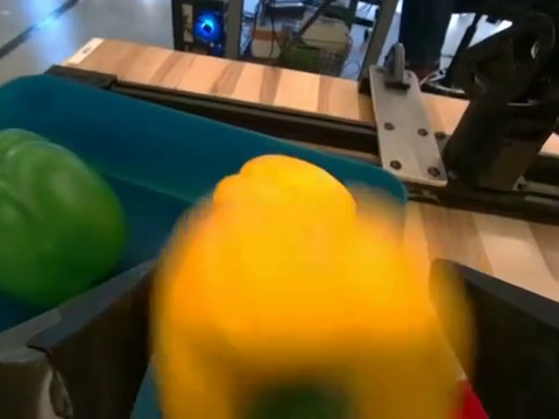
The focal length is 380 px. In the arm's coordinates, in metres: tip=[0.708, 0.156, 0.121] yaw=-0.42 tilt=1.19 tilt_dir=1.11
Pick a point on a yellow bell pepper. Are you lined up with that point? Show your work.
Yellow bell pepper: pixel (295, 268)
Spot straight below the gripper: (298, 278)
Offset right in the image ≈ -0.004 m
Offset up in the image ≈ -0.008 m (measured in the arm's xy plane; from this camera angle, the point appears above the landing spot)
Image right, in the arm's axes = (cos(yaw), sin(yaw)) = (cos(-0.42), sin(-0.42)) = (0.913, -0.408)
Image up, in the arm's axes = (-sin(yaw), cos(yaw)) = (0.408, 0.913)
Move = offset right × image right + offset up × image up = -0.004 × (0.913, -0.408) + (-0.008) × (0.408, 0.913) = (-0.007, -0.006) m
Goal = tip + move = (0.708, 0.156) + (-0.007, -0.006) = (0.701, 0.150) m
Distance to move = √((-0.007)² + (-0.006)²) = 0.009 m
Lined up (within 0.02 m)? 0.009 < 0.02, so yes
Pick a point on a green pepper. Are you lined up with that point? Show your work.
Green pepper: pixel (21, 227)
Spot straight below the gripper: (298, 278)
Offset right in the image ≈ -0.107 m
Offset up in the image ≈ 0.042 m
Image right, in the arm's axes = (cos(yaw), sin(yaw)) = (cos(-0.42), sin(-0.42)) = (0.913, -0.408)
Image up, in the arm's axes = (-sin(yaw), cos(yaw)) = (0.408, 0.913)
Move = offset right × image right + offset up × image up = -0.107 × (0.913, -0.408) + 0.042 × (0.408, 0.913) = (-0.081, 0.082) m
Goal = tip + move = (0.708, 0.156) + (-0.081, 0.082) = (0.627, 0.238) m
Distance to move = √((-0.081)² + 0.082²) = 0.115 m
Lined up (within 0.02 m)? 0.115 ≥ 0.02, so no
